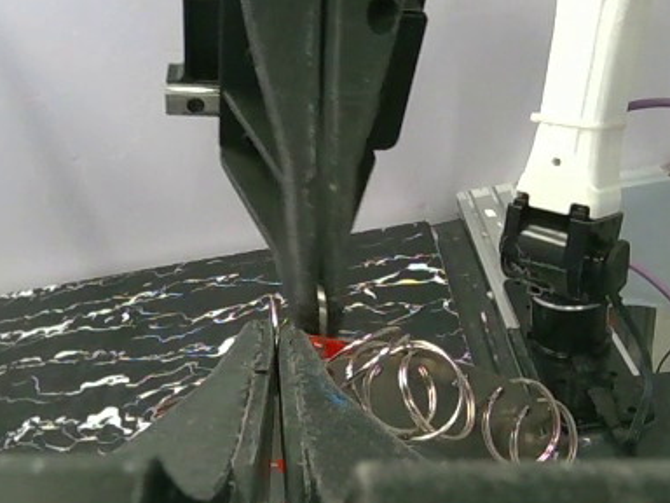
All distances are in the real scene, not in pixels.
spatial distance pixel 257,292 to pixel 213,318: 6.0cm.
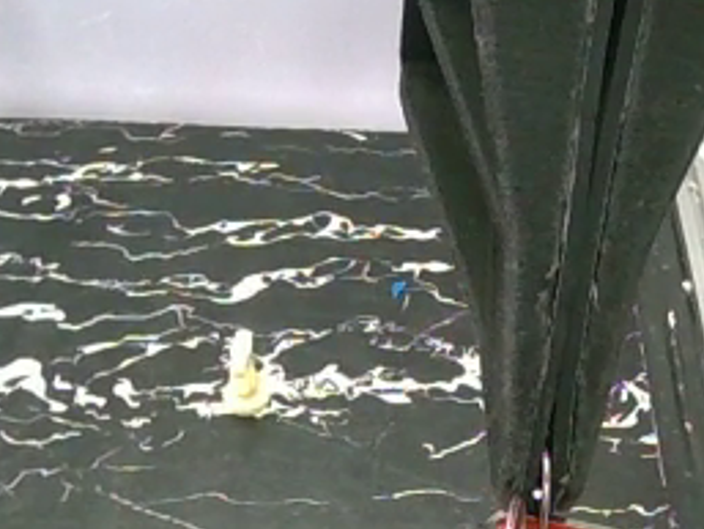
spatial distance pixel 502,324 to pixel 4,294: 56.1cm.
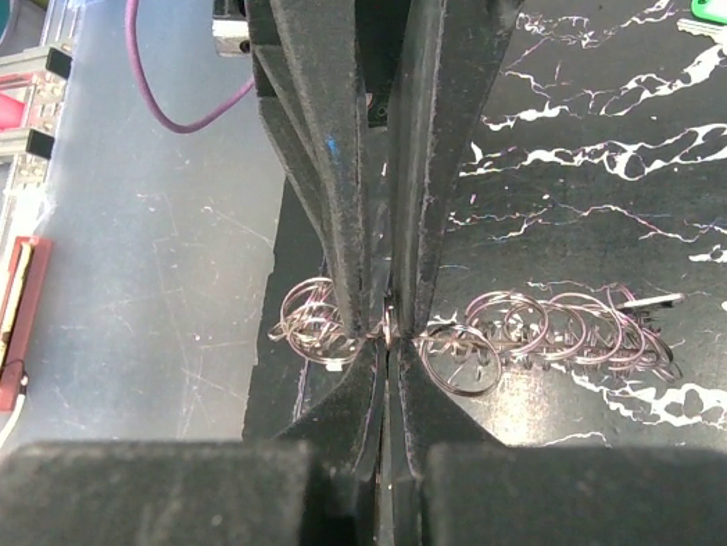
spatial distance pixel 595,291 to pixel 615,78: 15.0cm.
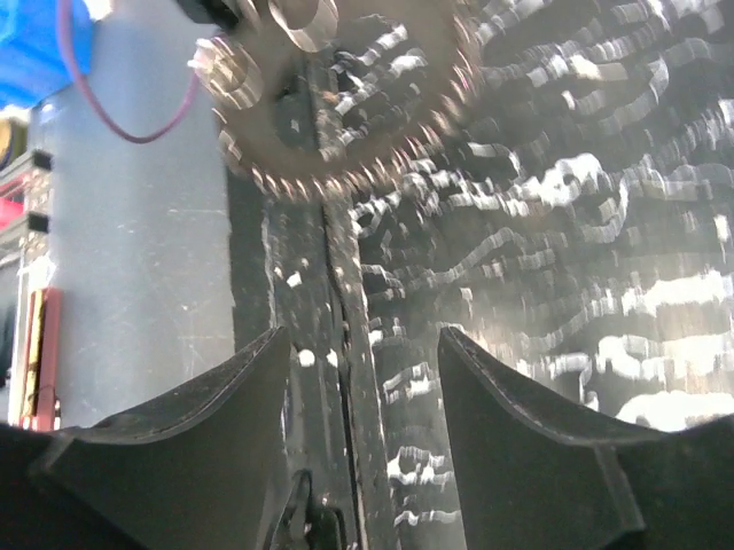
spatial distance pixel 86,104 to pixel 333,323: 59.7cm.
